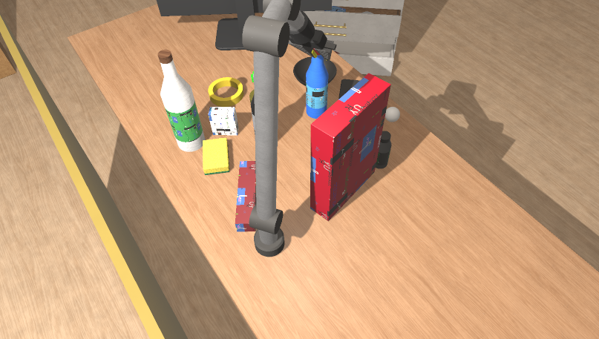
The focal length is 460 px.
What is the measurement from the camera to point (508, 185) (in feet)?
7.135

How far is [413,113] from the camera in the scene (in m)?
2.472

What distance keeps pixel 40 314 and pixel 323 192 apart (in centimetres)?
145.2

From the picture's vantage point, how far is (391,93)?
8.432 feet

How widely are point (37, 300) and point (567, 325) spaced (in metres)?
1.875

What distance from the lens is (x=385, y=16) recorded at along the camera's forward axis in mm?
2335

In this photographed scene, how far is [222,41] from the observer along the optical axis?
152.1 cm

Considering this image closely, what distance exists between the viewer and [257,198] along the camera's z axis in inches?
36.23

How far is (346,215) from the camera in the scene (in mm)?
1113

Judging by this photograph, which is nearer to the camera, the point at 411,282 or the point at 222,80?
the point at 411,282

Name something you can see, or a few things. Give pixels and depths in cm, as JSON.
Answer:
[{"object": "ball", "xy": [392, 114], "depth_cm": 126.6}, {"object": "box", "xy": [223, 120], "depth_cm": 123.0}, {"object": "bottle", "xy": [180, 106], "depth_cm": 111.0}]

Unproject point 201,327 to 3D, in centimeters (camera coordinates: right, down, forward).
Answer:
(-38.2, 61.7, 178.7)

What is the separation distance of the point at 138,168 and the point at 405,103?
57.19 inches

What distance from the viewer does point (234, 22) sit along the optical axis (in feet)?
5.195

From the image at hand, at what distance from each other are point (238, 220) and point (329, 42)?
0.452 metres

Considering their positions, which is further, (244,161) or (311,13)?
(311,13)

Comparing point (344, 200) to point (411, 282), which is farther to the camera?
point (344, 200)

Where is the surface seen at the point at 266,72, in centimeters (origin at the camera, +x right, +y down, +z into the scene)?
(-5.1, -15.3, 71.9)
